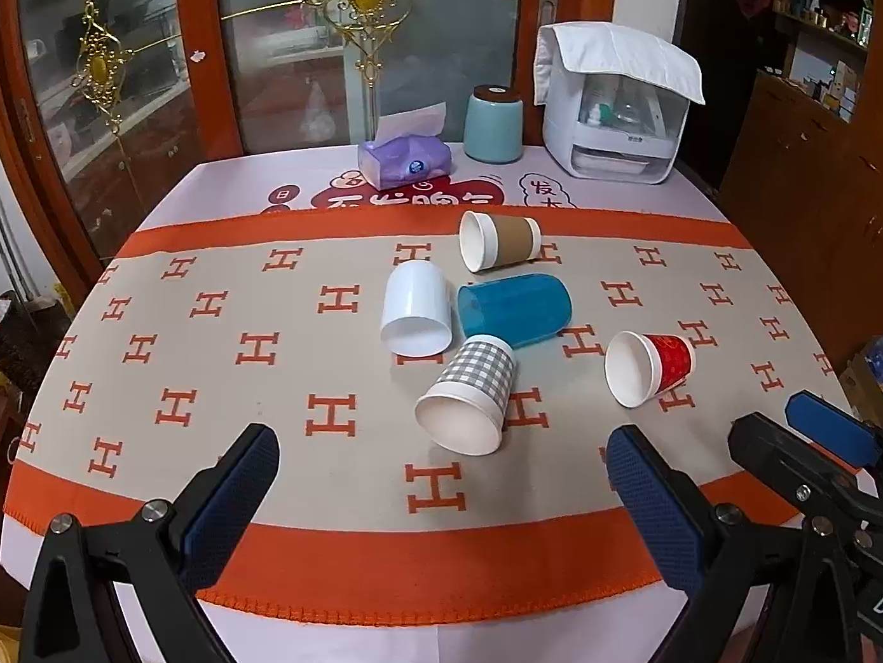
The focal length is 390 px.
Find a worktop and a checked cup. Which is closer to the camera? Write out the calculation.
Worktop: at (313, 574), depth: about 23.8 cm
Checked cup: at (469, 396), depth: about 27.6 cm
Depths: 23.8 < 27.6
Answer: worktop
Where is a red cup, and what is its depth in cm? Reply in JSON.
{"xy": [650, 368], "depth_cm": 30.9}
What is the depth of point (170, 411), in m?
0.322
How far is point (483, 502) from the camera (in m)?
0.285
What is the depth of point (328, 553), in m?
0.251
